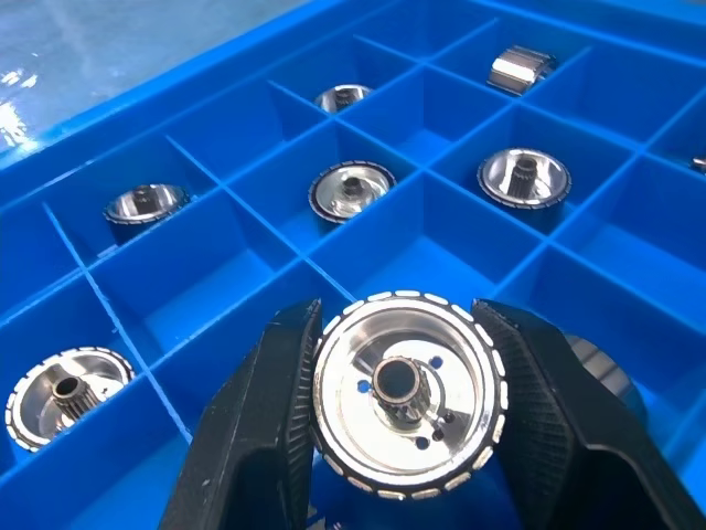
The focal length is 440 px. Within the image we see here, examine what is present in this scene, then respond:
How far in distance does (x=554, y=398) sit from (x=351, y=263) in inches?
4.00

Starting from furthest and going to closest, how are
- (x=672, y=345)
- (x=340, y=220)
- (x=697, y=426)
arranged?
1. (x=340, y=220)
2. (x=672, y=345)
3. (x=697, y=426)

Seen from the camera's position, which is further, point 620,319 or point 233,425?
point 620,319

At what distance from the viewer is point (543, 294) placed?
0.147 m

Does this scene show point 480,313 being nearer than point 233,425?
No

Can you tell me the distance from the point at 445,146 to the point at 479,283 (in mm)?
80

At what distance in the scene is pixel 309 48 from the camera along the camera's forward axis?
211 mm

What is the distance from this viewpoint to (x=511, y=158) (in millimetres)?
171

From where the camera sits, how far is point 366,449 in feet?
0.249

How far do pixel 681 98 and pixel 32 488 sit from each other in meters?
0.258

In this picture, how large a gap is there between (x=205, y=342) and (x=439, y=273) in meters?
0.090

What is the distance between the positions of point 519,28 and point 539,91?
4.9cm

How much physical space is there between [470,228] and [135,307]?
12.9 centimetres

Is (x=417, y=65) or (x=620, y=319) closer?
(x=620, y=319)

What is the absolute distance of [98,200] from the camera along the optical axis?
18.2 cm

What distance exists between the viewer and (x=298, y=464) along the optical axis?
0.216 ft

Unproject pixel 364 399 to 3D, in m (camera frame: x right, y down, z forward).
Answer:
(0.003, 0.025, 0.080)

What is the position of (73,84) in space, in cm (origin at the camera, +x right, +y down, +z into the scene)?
(-21.0, -13.9, 33.2)

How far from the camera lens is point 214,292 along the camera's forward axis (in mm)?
176

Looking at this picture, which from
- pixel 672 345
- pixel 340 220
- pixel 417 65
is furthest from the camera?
pixel 417 65

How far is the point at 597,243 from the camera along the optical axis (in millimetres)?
168

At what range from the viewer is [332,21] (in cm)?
21.2

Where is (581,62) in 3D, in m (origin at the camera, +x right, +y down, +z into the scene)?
(0.104, -0.089, 0.190)
